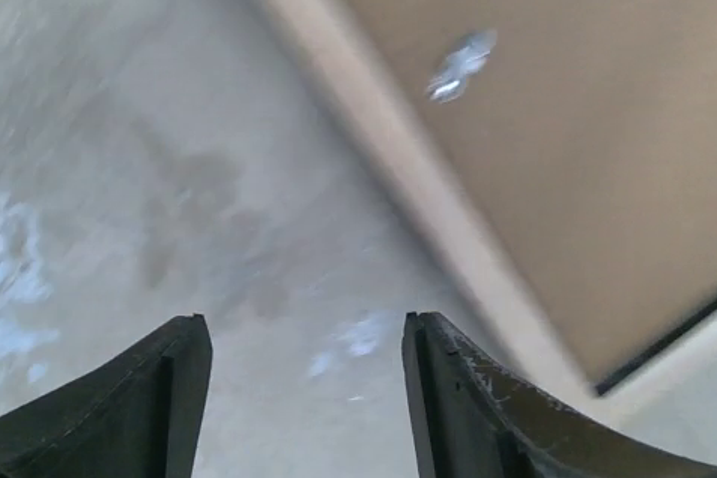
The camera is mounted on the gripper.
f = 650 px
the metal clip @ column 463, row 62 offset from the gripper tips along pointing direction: 0.086 m
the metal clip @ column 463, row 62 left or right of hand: right
